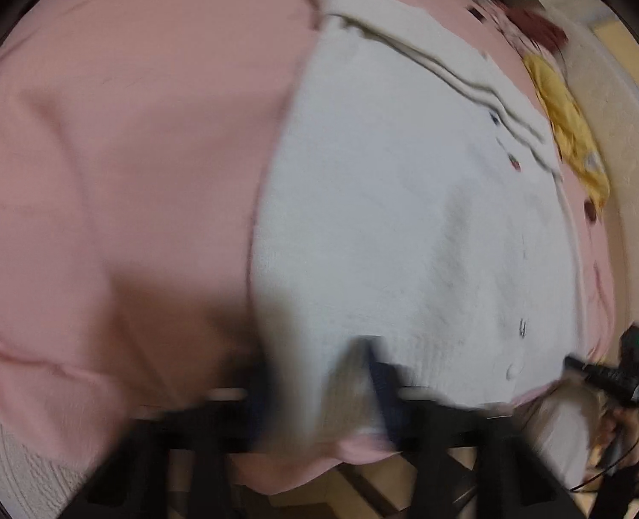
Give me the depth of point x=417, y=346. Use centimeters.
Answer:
12.4 cm
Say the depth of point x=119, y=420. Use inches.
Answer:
2.9 in
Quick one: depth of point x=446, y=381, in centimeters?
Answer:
12.7 cm
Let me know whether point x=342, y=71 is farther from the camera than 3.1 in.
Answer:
yes
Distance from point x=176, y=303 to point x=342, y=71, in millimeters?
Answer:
173 mm
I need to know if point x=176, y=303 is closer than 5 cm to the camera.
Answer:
no
